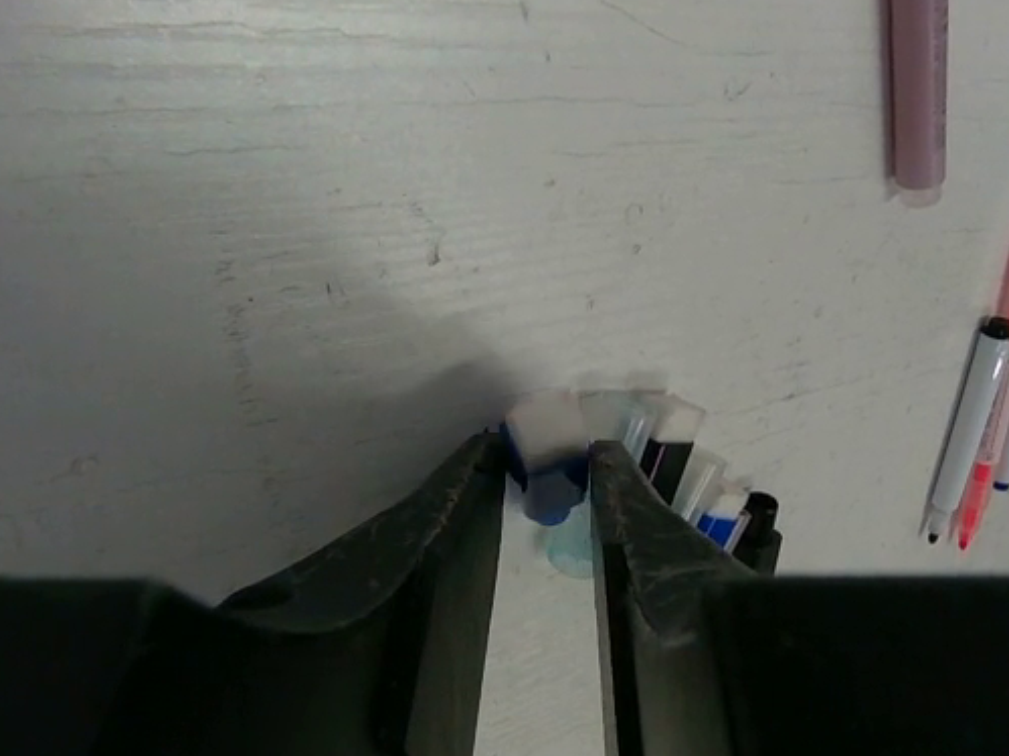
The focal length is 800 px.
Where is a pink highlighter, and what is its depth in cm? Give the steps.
Position in the image: (916, 41)
Endpoints: (890, 40), (947, 40)
Apparent span = 947 - 890 = 57 px
Real span ≈ 1.2 cm
Distance = focal length · real span / apparent span = 800 · 1.2 / 57 = 16.8 cm
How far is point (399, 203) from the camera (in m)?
0.123
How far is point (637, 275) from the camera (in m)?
0.158
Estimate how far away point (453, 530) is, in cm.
10.5
